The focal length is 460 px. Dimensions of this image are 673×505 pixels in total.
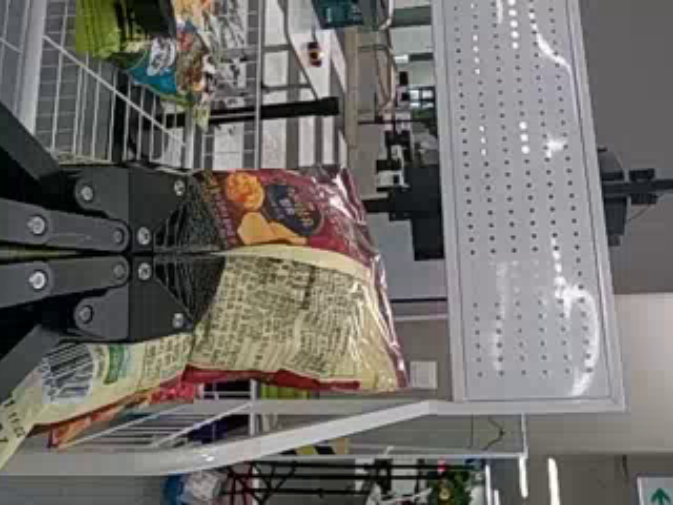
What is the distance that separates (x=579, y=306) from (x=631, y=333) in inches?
70.83

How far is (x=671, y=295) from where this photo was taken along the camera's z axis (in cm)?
192.4

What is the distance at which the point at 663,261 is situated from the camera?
2.58m

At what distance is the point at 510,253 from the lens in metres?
0.52

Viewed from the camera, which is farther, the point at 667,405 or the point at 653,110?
the point at 653,110

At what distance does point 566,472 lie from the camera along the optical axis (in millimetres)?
2396

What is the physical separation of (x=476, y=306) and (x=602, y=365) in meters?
0.15

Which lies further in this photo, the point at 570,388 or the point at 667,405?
the point at 667,405

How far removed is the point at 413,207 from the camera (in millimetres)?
1473

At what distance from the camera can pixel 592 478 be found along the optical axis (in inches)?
92.47

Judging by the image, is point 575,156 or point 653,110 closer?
point 575,156

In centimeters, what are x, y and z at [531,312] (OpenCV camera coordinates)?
(22.3, 6.9, 50.4)

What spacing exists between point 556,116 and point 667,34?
9.434 feet

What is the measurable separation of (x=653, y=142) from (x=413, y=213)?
2.20 meters

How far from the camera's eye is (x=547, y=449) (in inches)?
76.49

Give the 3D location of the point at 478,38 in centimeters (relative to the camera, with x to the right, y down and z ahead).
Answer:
(18.9, -28.5, 59.0)

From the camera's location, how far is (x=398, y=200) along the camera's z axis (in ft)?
4.87

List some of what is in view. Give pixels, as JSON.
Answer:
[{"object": "maroon bag", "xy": [293, 238]}]
